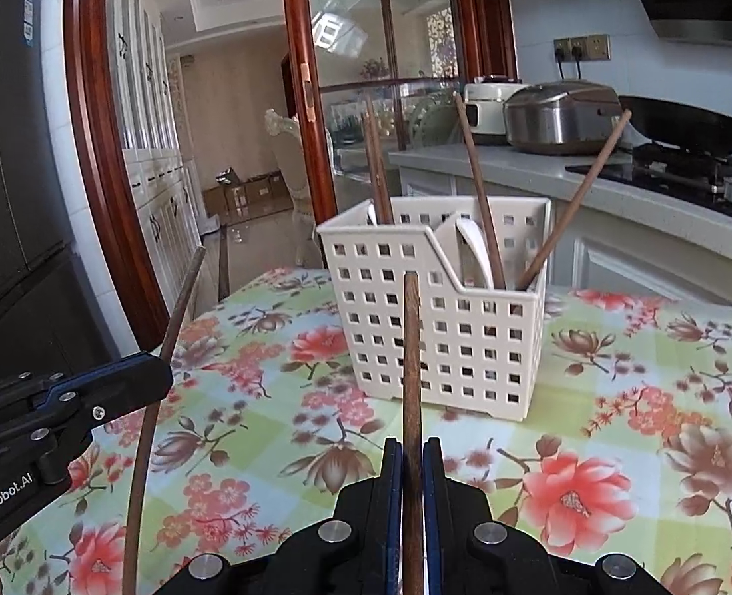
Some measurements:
In this image, the depth of the basket at (442,326) is roughly 276 mm.
The photo places the spot at (368,84) at a depth of 1418 mm.
The distance from the camera to the spot at (600,96) comes out to 875 mm.
Of the two, the spot at (533,556) and the spot at (550,32), the farther is the spot at (550,32).
